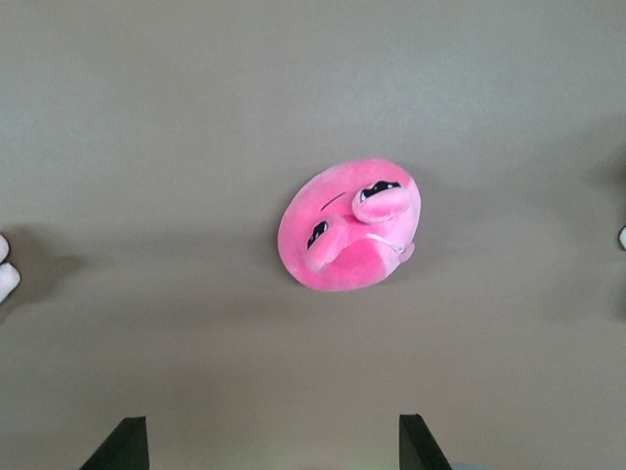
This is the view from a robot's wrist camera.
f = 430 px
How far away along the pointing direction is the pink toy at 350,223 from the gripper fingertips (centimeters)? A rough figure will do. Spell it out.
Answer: thirty centimetres
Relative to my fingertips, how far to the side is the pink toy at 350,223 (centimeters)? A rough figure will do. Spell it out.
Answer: right six centimetres
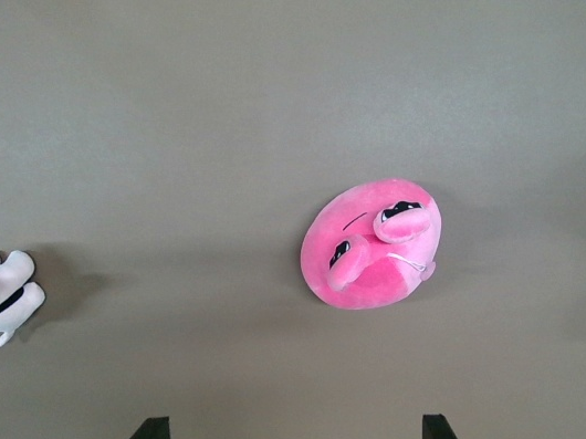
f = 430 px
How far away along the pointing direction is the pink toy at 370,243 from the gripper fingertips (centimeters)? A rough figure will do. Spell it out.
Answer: thirty-one centimetres
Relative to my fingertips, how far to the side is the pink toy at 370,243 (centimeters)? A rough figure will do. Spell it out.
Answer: right six centimetres
